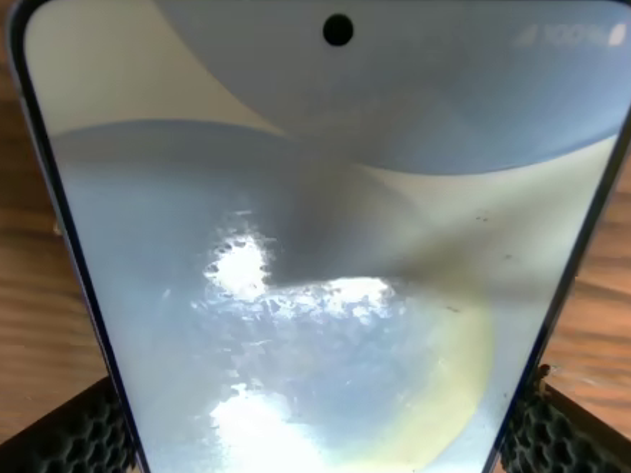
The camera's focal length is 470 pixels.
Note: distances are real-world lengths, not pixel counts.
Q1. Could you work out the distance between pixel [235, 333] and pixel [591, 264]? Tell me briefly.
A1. About 3 in apart.

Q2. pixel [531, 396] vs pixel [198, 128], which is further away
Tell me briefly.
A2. Pixel [531, 396] is the farther one.

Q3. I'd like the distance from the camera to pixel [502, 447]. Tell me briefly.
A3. Roughly 4 in from the viewpoint.

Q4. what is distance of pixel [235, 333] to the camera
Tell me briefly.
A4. 3 in.

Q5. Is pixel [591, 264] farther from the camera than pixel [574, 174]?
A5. Yes.

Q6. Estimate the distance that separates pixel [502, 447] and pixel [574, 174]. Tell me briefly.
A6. It's about 2 in.

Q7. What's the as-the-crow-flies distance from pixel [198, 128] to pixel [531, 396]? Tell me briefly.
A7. I get 3 in.

